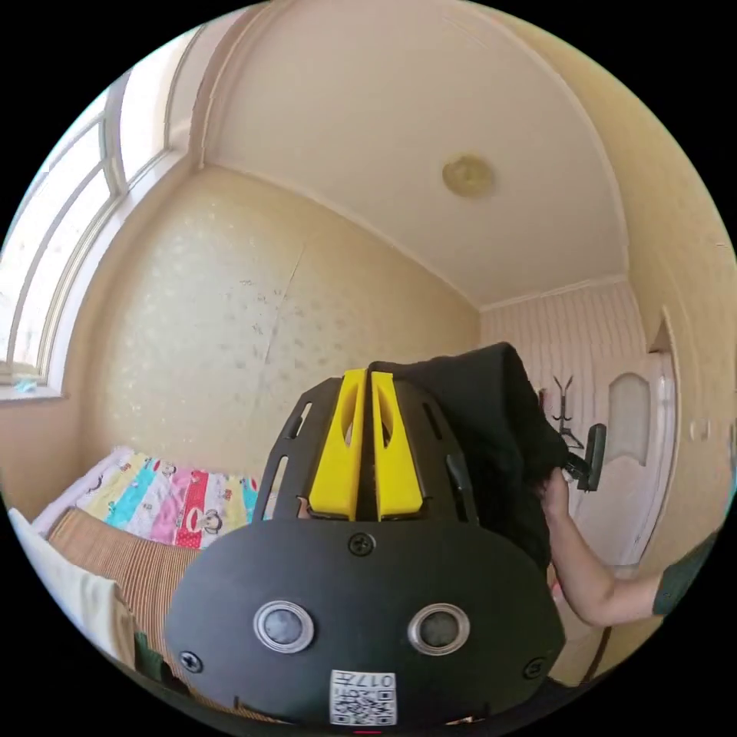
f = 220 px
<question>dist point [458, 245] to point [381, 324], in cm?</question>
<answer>Close to 170.3 centimetres.</answer>
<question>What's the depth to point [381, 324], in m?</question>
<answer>Roughly 2.625 metres from the viewpoint.</answer>
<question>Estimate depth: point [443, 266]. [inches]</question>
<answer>Looks like 124.1 inches.</answer>
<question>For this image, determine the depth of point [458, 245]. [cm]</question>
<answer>Around 266.7 centimetres.</answer>
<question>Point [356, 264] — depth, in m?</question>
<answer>2.468 metres.</answer>
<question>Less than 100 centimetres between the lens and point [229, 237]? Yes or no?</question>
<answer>No</answer>
